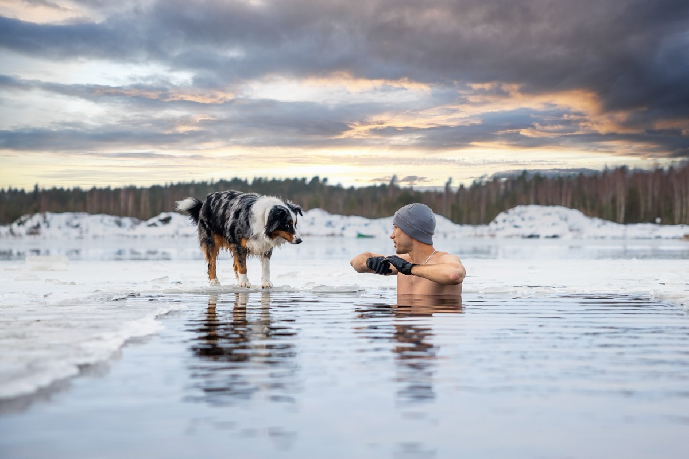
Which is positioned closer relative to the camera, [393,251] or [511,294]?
[511,294]

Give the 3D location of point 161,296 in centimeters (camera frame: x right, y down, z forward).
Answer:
(-253, 93, 927)

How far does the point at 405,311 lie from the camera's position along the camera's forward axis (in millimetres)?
7238

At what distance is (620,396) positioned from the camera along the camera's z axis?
3.48m

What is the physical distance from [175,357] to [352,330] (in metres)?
1.86

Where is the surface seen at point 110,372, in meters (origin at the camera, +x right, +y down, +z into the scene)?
(-1.38, 0.84, 3.97)

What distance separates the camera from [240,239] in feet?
37.9

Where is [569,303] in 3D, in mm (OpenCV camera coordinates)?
(2827, 928, 8453)

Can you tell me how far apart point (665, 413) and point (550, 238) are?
76.1 m

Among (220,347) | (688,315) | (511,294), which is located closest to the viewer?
(220,347)

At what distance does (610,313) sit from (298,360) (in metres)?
4.30

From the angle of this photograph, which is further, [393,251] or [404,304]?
[393,251]

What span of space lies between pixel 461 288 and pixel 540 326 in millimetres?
2741

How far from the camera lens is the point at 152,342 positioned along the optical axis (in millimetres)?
5133

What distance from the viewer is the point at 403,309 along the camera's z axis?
7.48 meters

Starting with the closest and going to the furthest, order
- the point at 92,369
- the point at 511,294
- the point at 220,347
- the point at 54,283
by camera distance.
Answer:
the point at 92,369, the point at 220,347, the point at 511,294, the point at 54,283

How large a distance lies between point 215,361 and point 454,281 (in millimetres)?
3926

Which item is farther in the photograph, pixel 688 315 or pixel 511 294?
pixel 511 294

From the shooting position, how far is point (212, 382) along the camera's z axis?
3723 mm

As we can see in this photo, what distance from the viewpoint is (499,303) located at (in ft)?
27.5

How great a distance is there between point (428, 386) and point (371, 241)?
52.5 meters

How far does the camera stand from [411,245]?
7.86 metres

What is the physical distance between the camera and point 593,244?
4419 cm
